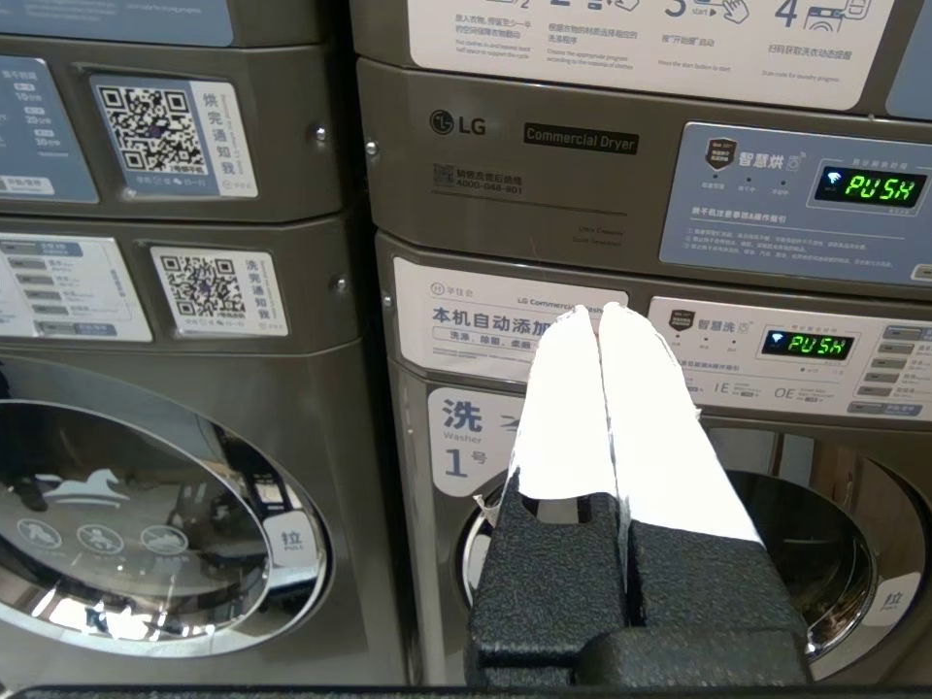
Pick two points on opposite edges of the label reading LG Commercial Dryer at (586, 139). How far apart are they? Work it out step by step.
Real size ≈ 7.7 cm
Endpoints: (524, 132), (637, 145)
Size in pixels = sqrt((637 - 524)^2 + (145 - 132)^2) = 114 px
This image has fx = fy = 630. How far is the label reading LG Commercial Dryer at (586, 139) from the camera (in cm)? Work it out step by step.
Distance = focal length * real size / size in pixels = 630 * 7.7 / 114 = 42.6 cm
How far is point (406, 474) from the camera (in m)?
0.68
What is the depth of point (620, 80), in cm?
39.6
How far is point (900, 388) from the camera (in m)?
0.53
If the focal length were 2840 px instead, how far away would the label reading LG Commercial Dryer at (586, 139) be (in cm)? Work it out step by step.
Distance = focal length * real size / size in pixels = 2840 * 7.7 / 114 = 191.8 cm
